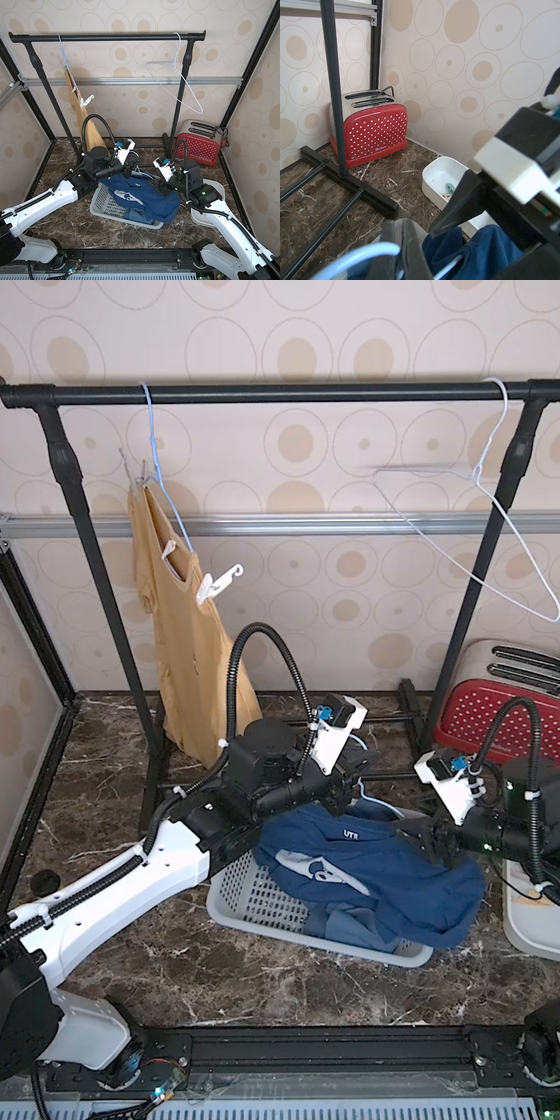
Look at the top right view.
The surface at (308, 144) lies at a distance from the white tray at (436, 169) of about 48.7 centimeters.
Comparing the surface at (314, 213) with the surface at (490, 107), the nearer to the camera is the surface at (314, 213).
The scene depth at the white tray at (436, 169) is 57.3 centimeters.
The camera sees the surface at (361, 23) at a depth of 56.2 centimeters.
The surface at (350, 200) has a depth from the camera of 40.3 centimeters.
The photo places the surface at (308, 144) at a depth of 53.6 centimeters.
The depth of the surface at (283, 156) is 46.9 centimeters.
